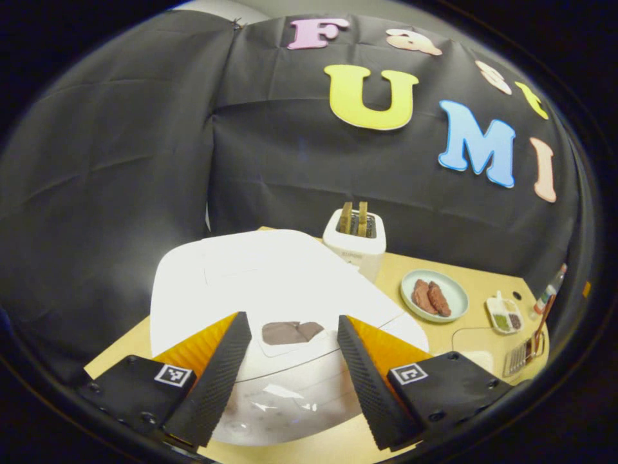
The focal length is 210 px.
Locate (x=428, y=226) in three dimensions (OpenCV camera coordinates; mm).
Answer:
(455, -25, 688)

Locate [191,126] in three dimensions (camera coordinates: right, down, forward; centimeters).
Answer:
(-51.5, -55.0, 70.3)

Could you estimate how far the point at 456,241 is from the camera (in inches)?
26.11

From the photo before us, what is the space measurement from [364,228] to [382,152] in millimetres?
393

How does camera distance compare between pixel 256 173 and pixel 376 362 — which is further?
pixel 256 173

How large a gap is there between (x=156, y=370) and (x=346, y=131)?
801 mm

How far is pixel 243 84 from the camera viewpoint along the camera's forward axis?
0.68m

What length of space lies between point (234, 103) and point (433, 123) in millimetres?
838

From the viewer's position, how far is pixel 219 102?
0.74 metres

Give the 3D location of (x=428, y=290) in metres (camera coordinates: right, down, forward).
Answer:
(0.340, 0.181, 0.488)

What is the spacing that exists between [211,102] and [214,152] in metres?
0.31

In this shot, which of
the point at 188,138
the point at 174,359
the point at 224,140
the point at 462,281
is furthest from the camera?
the point at 224,140

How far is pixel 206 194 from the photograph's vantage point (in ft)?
3.04

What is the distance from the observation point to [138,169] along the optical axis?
0.55m

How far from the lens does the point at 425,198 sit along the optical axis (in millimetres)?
656

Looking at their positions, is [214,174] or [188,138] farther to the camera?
[214,174]

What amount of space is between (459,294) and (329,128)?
0.76 meters

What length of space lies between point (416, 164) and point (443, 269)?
43.5 cm

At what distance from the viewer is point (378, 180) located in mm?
692

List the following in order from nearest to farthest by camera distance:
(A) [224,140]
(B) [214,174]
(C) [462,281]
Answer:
1. (C) [462,281]
2. (A) [224,140]
3. (B) [214,174]

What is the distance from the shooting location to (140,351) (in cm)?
22.5

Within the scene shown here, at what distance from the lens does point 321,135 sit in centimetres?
68.8
